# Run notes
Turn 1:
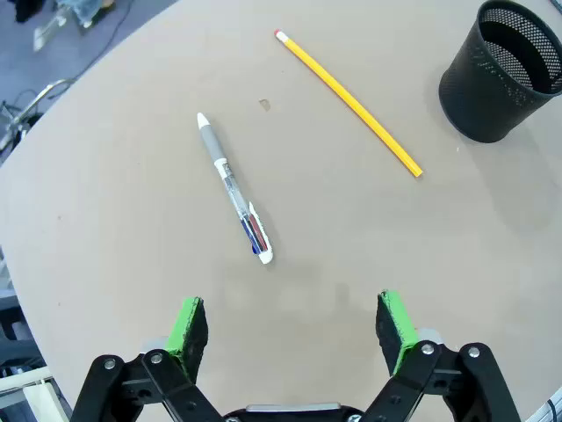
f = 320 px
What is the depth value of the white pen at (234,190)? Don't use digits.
twenty-six centimetres
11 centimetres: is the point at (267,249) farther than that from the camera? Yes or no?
yes
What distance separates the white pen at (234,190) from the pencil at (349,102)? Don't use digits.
twelve centimetres
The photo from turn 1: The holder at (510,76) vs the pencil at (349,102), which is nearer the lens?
the holder
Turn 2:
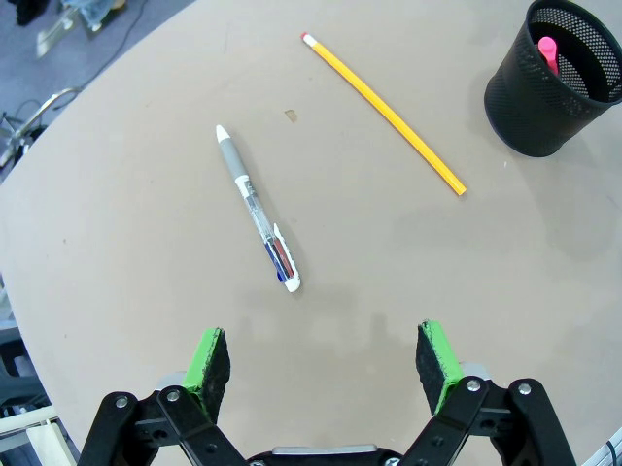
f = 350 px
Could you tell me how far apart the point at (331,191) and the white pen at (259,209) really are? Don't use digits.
six centimetres
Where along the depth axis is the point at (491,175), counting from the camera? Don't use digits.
twenty-four centimetres
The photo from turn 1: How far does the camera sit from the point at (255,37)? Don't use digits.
twenty-eight centimetres
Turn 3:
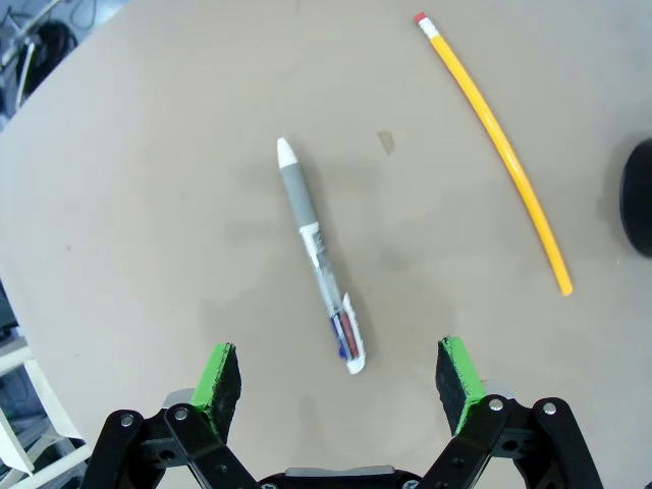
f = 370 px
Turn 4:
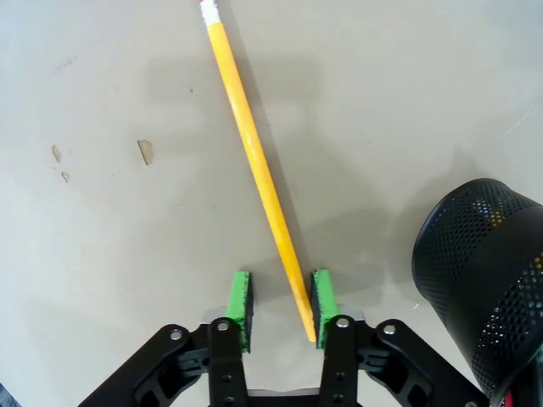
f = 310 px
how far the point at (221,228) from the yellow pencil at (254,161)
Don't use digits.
four centimetres
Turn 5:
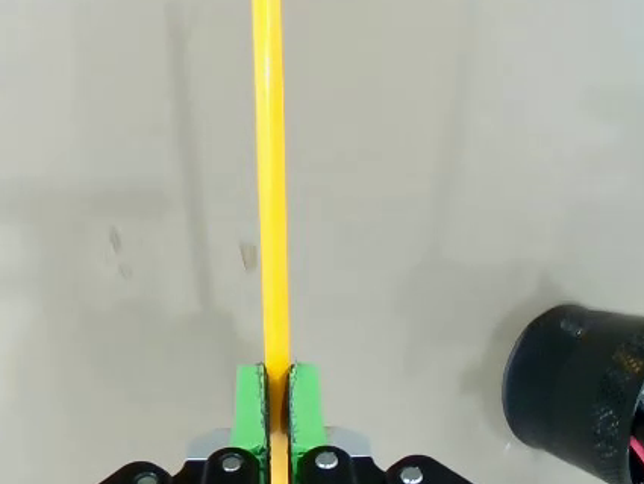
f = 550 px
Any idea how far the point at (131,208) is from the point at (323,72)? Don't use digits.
eleven centimetres
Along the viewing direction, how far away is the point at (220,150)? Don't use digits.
twenty-four centimetres
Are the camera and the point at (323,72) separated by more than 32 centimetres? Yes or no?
no
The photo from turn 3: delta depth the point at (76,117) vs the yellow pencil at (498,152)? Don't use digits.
four centimetres
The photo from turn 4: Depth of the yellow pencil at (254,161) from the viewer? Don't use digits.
thirteen centimetres
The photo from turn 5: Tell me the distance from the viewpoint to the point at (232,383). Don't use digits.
twenty-four centimetres
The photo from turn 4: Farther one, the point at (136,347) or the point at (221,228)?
the point at (136,347)
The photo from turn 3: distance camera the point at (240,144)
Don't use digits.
twenty-one centimetres
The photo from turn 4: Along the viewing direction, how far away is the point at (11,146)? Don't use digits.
fourteen centimetres
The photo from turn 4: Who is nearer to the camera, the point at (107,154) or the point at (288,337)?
the point at (107,154)
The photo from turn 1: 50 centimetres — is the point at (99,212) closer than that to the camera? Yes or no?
yes
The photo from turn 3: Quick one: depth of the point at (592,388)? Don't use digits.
twenty centimetres
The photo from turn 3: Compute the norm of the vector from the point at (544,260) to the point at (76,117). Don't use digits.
thirty-four centimetres
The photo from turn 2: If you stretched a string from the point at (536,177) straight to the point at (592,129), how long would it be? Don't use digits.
nine centimetres
